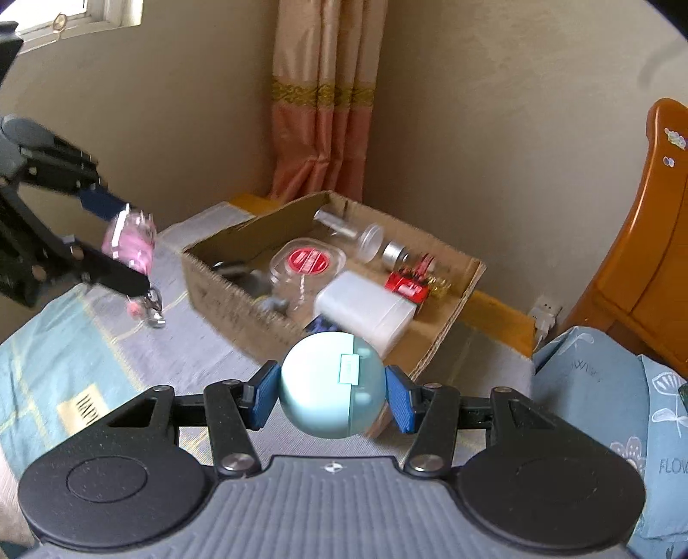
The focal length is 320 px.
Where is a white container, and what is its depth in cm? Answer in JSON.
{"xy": [366, 309], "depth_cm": 30.0}
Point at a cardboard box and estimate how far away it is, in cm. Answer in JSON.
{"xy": [263, 334], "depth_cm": 26.9}
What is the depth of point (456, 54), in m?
0.639
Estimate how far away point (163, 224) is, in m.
0.666
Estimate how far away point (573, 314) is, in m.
0.644
